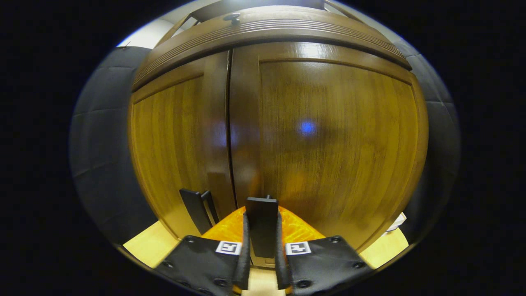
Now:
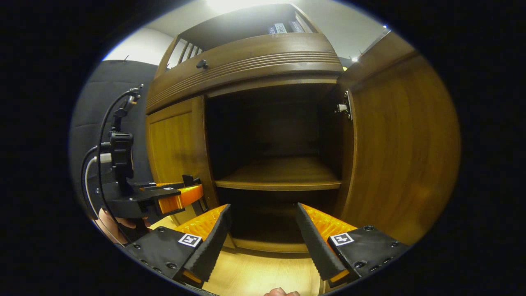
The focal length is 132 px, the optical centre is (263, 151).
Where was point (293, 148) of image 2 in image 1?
hidden
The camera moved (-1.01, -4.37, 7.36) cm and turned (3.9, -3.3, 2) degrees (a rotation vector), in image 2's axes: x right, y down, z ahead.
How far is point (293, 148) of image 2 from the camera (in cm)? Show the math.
Same point in image 1: hidden, so can't triangulate
Depth ≈ 52.4 cm
